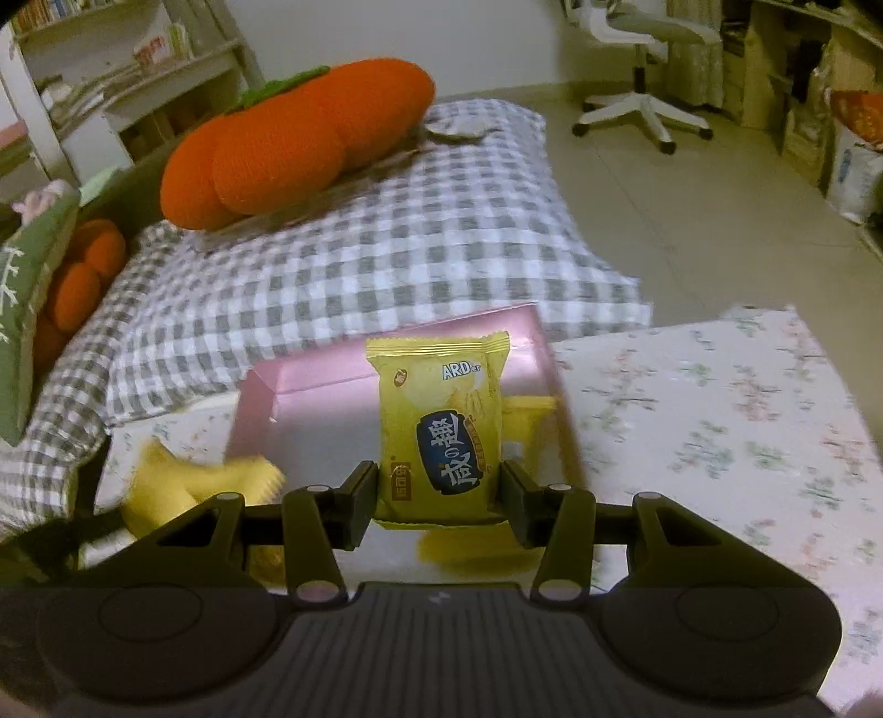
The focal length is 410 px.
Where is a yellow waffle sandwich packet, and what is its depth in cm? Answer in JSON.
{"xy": [440, 387], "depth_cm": 13.7}
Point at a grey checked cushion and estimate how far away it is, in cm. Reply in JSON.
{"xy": [467, 228], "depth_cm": 34.1}
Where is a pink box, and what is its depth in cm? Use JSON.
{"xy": [308, 412], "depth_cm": 34.8}
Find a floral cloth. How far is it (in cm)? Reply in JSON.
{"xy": [734, 417], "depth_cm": 25.3}
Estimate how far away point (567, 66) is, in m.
1.52
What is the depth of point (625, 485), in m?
0.25
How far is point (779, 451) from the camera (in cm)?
22.5
